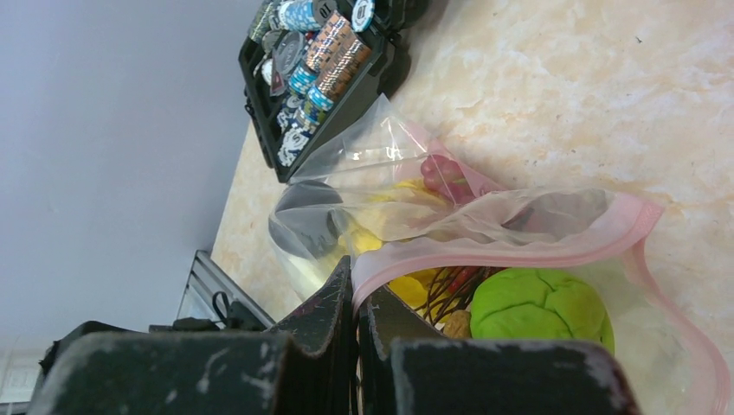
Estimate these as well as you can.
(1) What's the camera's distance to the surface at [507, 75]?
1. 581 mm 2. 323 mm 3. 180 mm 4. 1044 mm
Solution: 2. 323 mm
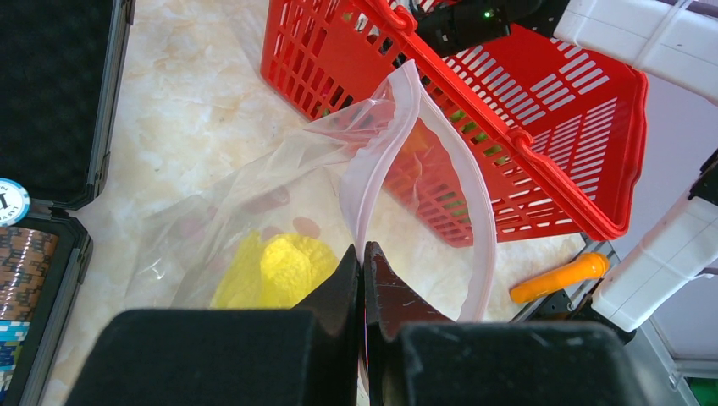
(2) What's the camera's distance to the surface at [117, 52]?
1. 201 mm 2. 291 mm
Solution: 2. 291 mm
